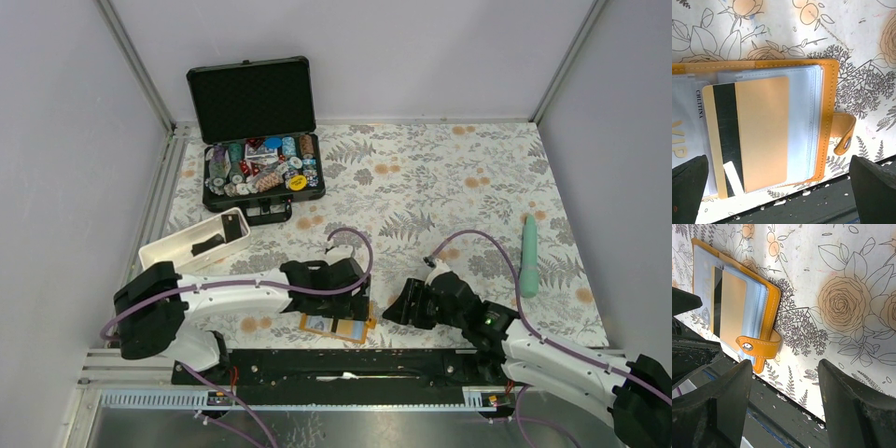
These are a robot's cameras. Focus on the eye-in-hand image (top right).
**Question:** I'd like the distance from the camera to the gold card at [760, 129]. In cm, please. Return JSON.
**Answer:** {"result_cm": 17.7}

**Question:** What would you say the width of the gold card at [760, 129] is? In cm, please. Return JSON.
**Answer:** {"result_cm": 5.6}

**Question:** how far away is the floral table at [860, 14] from the gold card at [760, 129]
In cm, please. Return JSON.
**Answer:** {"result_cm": 10.3}

